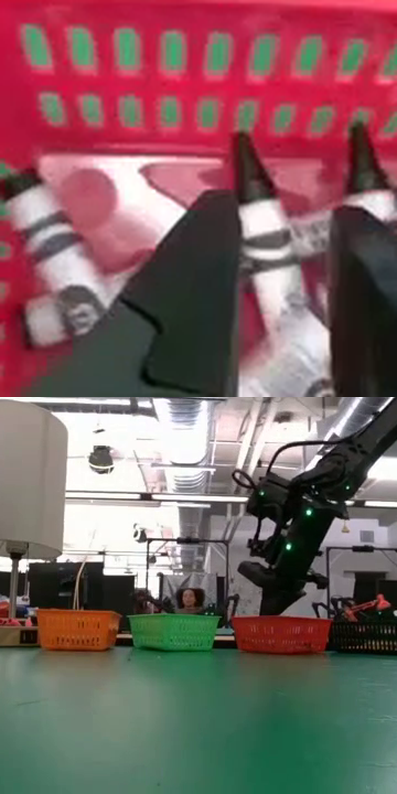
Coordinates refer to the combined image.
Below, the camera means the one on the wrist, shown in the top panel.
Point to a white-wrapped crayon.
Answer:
(271, 310)

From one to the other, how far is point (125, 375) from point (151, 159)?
0.340 ft

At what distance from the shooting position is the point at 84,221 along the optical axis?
164 mm

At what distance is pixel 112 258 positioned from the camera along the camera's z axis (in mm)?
163

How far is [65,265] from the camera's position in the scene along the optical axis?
14.9 centimetres

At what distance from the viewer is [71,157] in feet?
0.542

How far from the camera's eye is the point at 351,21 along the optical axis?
11.3 centimetres

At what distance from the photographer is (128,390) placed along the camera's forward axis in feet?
0.205

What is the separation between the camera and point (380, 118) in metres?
0.148

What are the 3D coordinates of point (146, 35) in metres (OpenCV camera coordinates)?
(-0.007, -0.023, 0.117)

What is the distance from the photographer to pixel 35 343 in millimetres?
157

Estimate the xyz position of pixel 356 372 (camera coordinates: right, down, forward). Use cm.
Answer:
(1.6, 1.8, 8.9)
